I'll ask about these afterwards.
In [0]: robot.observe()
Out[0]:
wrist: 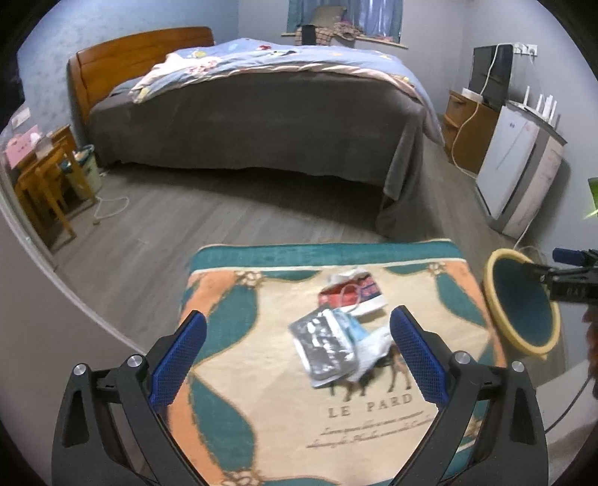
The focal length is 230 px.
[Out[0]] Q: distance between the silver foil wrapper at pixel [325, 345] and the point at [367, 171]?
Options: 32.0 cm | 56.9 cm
56.9 cm
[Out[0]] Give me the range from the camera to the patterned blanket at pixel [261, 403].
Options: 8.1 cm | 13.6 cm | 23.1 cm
23.1 cm
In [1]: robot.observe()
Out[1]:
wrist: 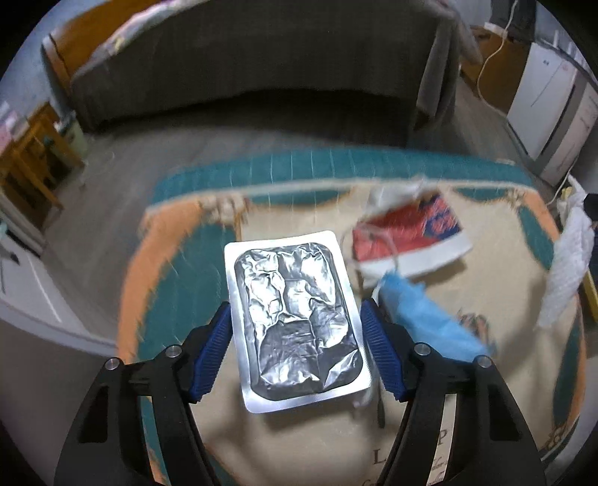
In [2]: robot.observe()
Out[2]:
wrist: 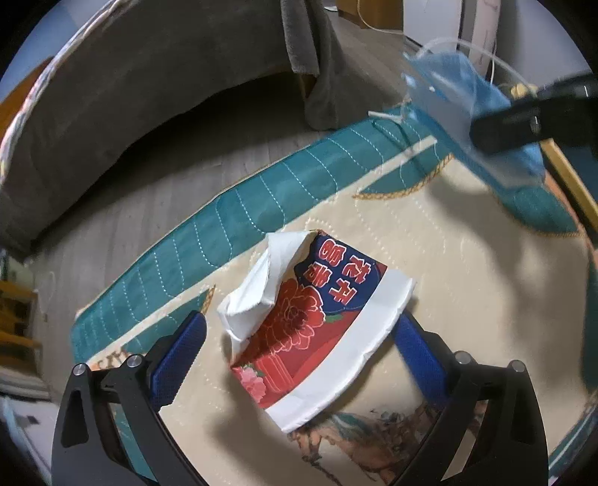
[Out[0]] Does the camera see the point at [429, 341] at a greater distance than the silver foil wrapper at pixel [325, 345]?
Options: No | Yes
No
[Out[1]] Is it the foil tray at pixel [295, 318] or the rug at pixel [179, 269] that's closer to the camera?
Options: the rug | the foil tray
the foil tray
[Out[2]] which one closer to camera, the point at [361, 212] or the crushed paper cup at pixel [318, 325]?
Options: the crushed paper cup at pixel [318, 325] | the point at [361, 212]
the crushed paper cup at pixel [318, 325]
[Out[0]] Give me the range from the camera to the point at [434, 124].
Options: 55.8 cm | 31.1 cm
55.8 cm
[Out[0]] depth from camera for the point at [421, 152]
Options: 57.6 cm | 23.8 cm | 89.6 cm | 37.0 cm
57.6 cm
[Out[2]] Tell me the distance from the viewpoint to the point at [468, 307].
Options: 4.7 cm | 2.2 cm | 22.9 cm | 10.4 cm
10.4 cm
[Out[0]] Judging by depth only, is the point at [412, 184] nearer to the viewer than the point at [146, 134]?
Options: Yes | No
Yes
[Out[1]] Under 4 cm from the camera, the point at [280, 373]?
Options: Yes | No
No
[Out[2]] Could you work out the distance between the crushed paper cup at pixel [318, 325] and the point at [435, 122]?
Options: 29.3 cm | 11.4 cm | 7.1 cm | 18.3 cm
11.4 cm
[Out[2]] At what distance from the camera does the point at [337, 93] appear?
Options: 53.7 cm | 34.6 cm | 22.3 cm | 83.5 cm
53.7 cm
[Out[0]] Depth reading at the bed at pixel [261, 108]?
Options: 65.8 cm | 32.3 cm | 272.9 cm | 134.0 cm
65.8 cm
